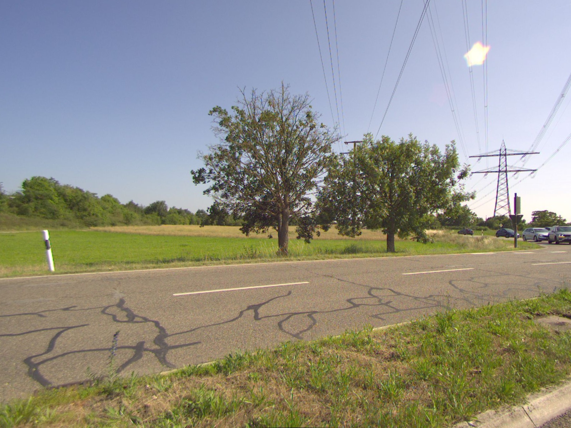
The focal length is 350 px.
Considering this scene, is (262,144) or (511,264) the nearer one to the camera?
(511,264)

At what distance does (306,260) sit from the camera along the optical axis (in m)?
11.5

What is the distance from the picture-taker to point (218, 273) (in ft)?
29.1

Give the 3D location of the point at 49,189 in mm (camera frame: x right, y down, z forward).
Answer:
(-44813, -4542, 68374)

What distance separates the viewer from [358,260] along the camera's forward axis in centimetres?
1147

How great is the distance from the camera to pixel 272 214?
16.2 meters

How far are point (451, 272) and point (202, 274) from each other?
6519mm

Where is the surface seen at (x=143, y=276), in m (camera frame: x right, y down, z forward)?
(-3.20, 1.35, 8.07)

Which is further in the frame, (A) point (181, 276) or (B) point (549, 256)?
(B) point (549, 256)

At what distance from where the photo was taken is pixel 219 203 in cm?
1461

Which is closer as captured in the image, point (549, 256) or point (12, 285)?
point (12, 285)

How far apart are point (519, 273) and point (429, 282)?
11.1ft

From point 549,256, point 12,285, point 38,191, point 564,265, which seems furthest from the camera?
point 38,191

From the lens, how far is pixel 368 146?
19.1 meters

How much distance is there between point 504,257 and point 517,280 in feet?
19.7

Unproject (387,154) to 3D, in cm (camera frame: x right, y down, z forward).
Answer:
(472, -262, 1606)

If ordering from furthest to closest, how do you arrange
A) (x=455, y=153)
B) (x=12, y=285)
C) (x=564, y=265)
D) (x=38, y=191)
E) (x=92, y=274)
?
(x=38, y=191), (x=455, y=153), (x=564, y=265), (x=92, y=274), (x=12, y=285)

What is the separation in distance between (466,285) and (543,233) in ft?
116

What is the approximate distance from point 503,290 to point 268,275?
5003 millimetres

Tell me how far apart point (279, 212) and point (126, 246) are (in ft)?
47.9

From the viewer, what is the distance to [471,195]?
17.7 metres

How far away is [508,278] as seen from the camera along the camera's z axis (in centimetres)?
853

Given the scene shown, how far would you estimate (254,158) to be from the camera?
15.7m
